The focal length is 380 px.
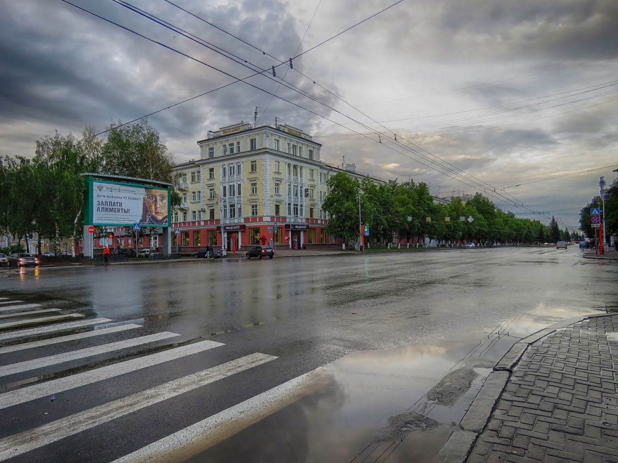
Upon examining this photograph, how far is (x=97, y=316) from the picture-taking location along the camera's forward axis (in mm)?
8516

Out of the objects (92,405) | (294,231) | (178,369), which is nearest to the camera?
(92,405)

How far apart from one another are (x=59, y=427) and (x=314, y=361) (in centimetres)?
289

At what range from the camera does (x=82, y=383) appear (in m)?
4.47

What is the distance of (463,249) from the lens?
67.9m

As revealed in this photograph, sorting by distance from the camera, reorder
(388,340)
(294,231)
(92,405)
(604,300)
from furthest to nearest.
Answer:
1. (294,231)
2. (604,300)
3. (388,340)
4. (92,405)

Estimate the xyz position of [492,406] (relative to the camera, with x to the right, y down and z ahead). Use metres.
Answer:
(1.76, 1.67, 3.61)

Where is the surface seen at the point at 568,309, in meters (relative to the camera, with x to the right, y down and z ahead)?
(6.01, 1.81, 8.76)

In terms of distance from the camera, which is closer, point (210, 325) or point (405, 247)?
point (210, 325)

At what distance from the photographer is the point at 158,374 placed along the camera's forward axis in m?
4.71

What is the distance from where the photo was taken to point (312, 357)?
5.29m

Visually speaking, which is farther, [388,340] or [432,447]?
[388,340]

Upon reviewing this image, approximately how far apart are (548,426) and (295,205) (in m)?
55.9

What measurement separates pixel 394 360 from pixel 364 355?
0.45 m

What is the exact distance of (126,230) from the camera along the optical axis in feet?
210

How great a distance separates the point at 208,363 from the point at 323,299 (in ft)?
18.3

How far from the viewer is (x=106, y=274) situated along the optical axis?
21141 millimetres

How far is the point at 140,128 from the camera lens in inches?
1753

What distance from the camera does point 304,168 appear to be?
60500 millimetres

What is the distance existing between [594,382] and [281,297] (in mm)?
7538

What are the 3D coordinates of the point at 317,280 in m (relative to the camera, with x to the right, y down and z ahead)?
(0.33, 1.97, 15.22)

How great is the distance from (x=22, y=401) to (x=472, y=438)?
14.7 ft

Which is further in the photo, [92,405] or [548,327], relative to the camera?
[548,327]
